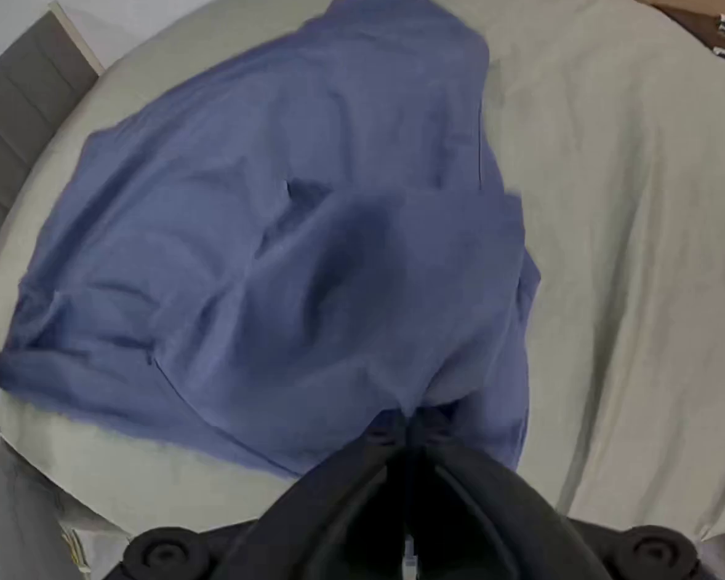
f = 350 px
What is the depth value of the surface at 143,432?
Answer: Maybe 8.1 inches.
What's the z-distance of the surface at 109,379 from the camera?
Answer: Roughly 8.6 inches.
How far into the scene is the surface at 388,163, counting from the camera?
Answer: Depth: 8.9 inches.
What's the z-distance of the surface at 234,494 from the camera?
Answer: That's 7.0 inches.
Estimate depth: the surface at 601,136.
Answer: Approximately 7.8 inches.
